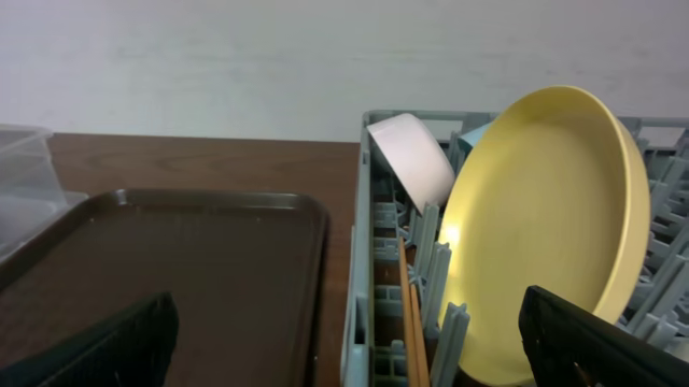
How much space is there between your fingertips and the black tray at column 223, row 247 (centimeters)?
I estimate 29.8cm.
In the image from the wrist camera, what shift lines the gripper up on the chopstick at column 410, row 343 (centimeters)?
That's 5.0cm right and 13.5cm down.
Does the yellow plate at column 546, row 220 lie on the left-hand or right-hand side of the gripper?
Right, as far as I can tell.
tcp to the chopstick at column 410, row 343 along the approach axis, how far
Use centimeters.
Something like 11.4cm.
